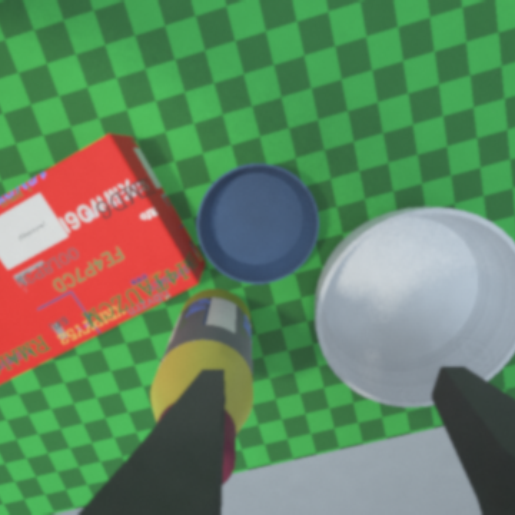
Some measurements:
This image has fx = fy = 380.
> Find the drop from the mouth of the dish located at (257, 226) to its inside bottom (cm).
1.8
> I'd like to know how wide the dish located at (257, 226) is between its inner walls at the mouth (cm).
6.0
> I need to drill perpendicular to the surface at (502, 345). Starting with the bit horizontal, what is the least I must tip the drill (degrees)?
6
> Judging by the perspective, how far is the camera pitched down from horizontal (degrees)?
74
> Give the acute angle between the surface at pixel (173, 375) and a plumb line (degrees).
22
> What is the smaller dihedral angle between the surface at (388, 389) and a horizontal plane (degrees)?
82
